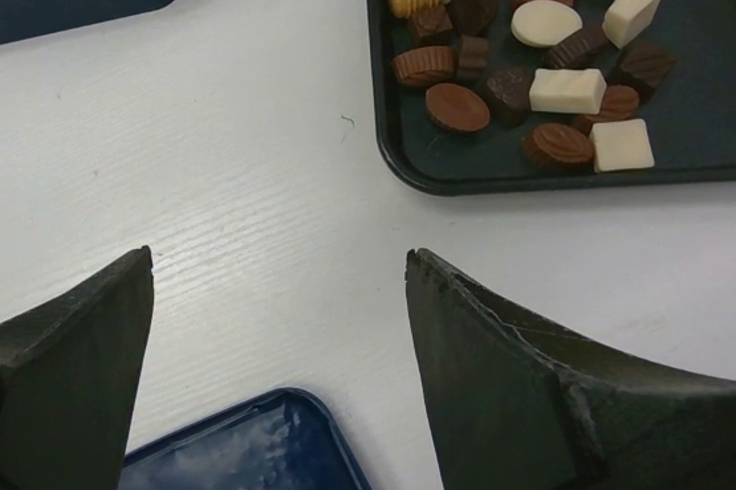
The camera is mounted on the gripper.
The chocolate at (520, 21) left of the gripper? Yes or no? no
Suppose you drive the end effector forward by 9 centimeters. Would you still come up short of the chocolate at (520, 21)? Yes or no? yes
